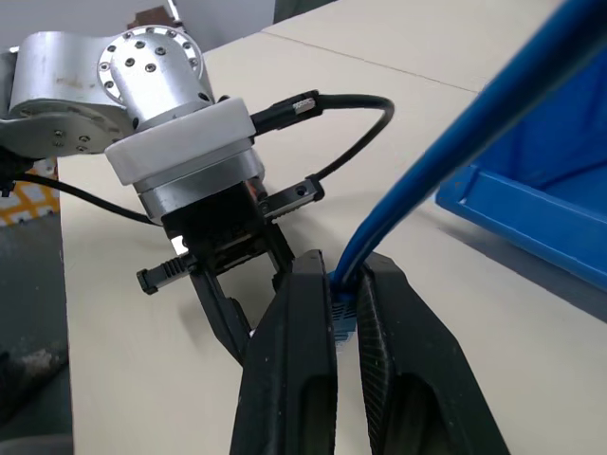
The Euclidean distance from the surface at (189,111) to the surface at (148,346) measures 13.1 centimeters.
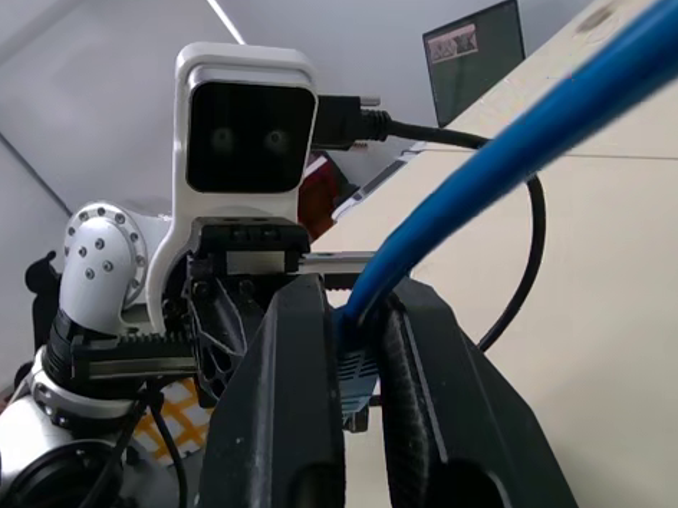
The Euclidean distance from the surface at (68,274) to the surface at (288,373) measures 24.0 centimeters.
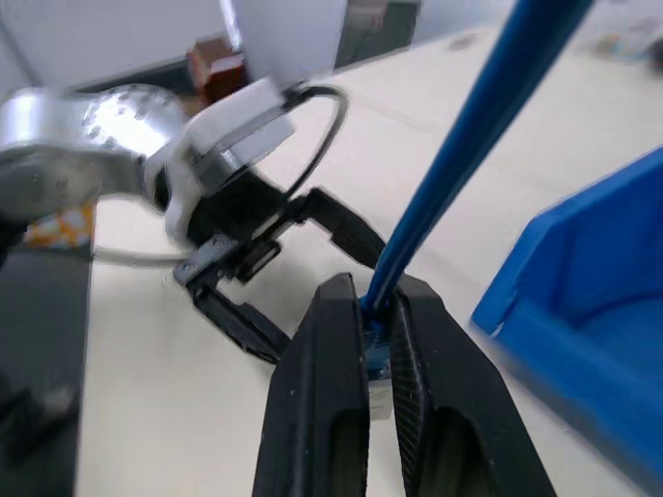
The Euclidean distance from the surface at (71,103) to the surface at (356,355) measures 26.3 centimeters.
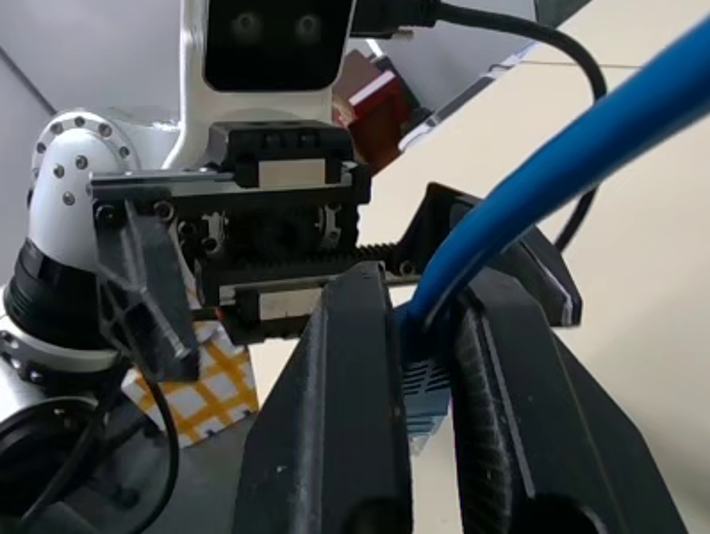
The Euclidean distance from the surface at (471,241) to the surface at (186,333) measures 7.8 centimeters.
